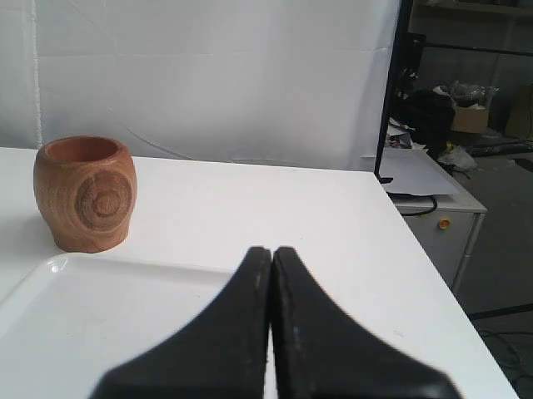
Operator: If a rail moved the gripper sideways until it reached the light brown wooden mortar, would it carry the gripper right or left in the camera image?
Robot: left
Operator: To move the light brown wooden mortar farther from the middle of the picture, which way would it have to go, right or left?
Robot: left
